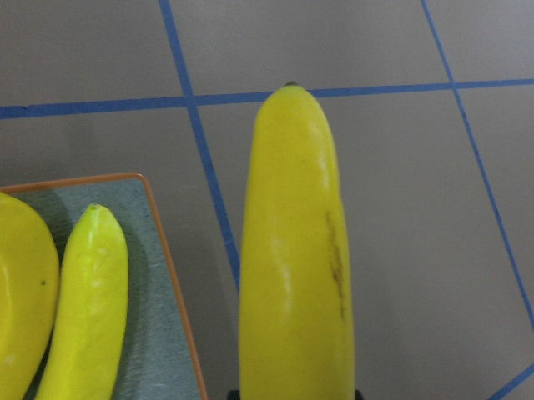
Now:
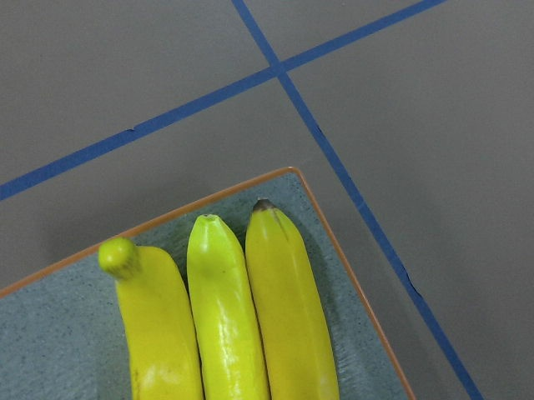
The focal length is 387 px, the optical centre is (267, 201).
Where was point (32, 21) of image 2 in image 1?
out of view
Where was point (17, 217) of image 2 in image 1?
out of view
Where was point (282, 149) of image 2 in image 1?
[170, 170]
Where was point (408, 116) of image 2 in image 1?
hidden
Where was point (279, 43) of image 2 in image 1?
[198, 80]
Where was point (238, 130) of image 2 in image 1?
[133, 141]
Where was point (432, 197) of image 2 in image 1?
hidden
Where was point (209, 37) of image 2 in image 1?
[134, 53]
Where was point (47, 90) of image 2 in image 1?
out of view
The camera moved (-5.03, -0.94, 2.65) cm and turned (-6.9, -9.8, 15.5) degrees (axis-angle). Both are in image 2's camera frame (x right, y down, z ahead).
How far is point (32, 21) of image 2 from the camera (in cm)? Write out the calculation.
In image 1: out of view, so can't triangulate
Depth by eye ≈ 29.3 cm
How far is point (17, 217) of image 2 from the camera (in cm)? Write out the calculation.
In image 1: out of view, so can't triangulate
Depth by eye ≈ 26.5 cm
